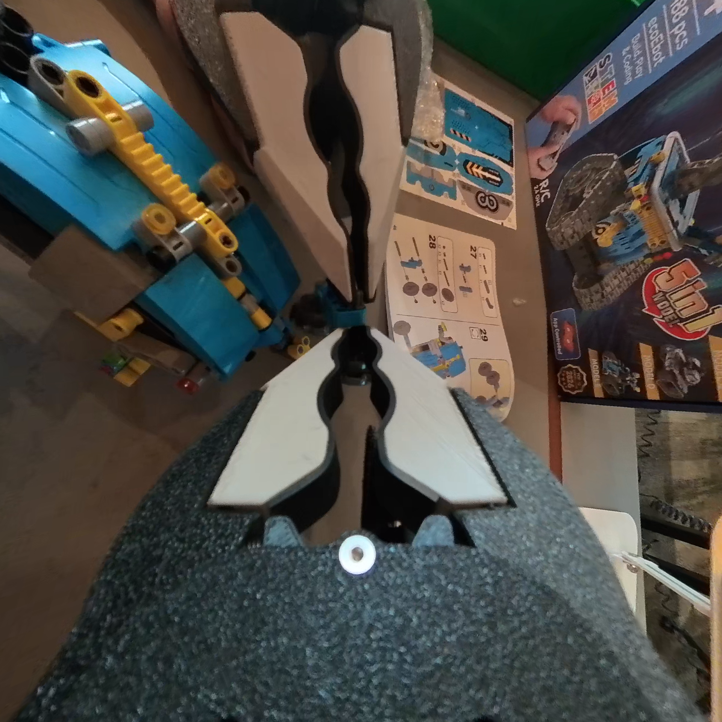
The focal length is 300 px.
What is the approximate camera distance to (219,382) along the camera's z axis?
0.19 m

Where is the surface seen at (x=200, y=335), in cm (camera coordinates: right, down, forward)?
(-5.7, -0.9, 10.8)

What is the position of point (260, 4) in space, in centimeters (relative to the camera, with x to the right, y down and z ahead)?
(-3.5, -12.3, 10.5)

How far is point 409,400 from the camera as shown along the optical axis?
91 mm

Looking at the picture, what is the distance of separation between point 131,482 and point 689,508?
2.87 metres

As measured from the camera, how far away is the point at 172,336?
4.57 inches

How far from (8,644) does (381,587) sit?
0.714 feet

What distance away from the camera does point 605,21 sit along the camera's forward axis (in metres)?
0.28

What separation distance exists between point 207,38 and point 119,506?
8.35 inches

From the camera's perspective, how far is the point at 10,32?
0.269 ft

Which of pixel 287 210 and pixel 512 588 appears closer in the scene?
pixel 512 588

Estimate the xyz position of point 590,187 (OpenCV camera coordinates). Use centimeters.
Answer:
(21.8, -16.4, 28.7)

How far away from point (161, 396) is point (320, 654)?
17.8 cm

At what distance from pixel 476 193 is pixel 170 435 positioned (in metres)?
0.34

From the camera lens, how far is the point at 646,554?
1.57 metres

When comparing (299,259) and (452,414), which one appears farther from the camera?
(299,259)

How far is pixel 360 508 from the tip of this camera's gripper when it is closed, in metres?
0.14

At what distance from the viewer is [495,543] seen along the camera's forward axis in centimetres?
5.6

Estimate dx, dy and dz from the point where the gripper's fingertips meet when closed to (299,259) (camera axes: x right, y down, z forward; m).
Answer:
(-0.044, -0.059, 0.070)

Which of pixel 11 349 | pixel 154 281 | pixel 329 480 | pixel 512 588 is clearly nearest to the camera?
pixel 512 588

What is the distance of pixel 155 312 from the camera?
0.10 m

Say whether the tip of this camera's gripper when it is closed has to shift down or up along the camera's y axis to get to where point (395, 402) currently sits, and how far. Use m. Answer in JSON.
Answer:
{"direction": "down", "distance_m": 0.028}

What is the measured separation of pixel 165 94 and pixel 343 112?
0.500ft

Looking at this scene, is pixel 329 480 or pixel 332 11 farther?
pixel 332 11

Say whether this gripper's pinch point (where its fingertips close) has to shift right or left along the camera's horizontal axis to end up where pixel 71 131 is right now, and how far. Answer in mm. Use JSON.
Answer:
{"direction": "left", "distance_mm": 76}

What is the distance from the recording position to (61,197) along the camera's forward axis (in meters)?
0.08

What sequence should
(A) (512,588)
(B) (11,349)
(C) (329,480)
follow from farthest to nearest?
(B) (11,349), (C) (329,480), (A) (512,588)
